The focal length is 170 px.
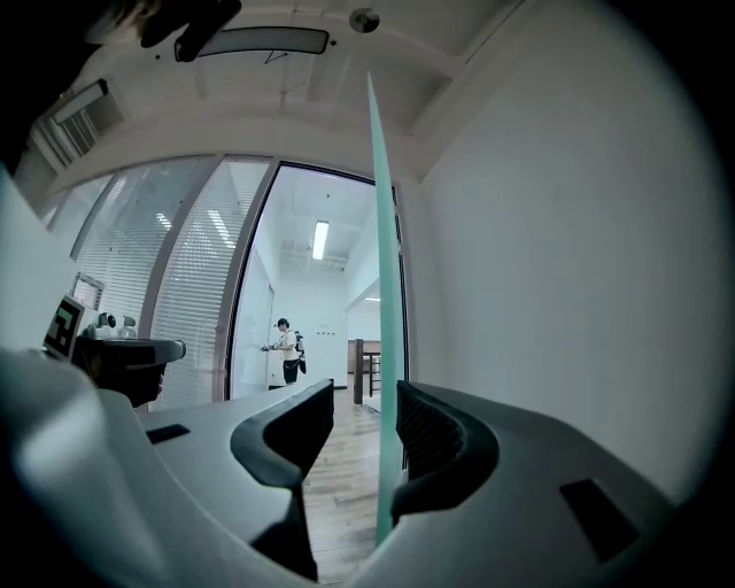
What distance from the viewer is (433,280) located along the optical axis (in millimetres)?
1075

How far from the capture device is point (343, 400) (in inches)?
123.88

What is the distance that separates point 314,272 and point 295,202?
6.385 ft

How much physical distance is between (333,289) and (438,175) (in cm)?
372.5

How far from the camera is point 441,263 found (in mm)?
1069

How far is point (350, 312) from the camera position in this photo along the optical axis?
4.493 metres

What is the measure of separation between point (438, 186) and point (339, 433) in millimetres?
2794

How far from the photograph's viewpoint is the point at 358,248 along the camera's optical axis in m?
3.617

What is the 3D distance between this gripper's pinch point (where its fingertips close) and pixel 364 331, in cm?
421.9

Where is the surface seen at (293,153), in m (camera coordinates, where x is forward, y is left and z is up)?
(0.991, 0.532, 1.041)

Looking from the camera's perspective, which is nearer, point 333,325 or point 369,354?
point 369,354

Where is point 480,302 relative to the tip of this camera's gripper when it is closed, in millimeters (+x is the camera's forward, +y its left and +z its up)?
(673, -583, 20)

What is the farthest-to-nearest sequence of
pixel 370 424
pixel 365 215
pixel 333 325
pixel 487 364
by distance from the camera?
pixel 333 325 → pixel 365 215 → pixel 370 424 → pixel 487 364

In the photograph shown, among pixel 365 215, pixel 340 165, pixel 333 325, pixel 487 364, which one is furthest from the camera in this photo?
pixel 333 325

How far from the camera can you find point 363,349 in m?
3.199

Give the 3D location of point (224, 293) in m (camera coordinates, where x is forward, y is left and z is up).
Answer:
(0.665, 0.654, 0.012)

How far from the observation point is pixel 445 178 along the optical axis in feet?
3.443

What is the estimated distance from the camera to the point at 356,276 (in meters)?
3.666

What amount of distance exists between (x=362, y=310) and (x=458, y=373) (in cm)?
358.1

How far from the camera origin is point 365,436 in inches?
70.00

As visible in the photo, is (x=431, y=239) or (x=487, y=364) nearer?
(x=487, y=364)

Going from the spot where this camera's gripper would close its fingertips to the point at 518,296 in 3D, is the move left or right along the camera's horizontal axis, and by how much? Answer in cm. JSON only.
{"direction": "right", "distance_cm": 65.3}

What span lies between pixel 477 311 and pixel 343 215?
303.0 centimetres

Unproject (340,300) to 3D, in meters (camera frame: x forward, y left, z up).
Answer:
(4.466, 0.681, -0.112)

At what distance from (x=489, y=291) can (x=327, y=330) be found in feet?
12.647

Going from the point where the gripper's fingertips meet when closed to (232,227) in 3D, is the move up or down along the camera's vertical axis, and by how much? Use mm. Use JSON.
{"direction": "up", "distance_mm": 418}

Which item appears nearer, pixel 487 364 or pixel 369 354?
pixel 487 364
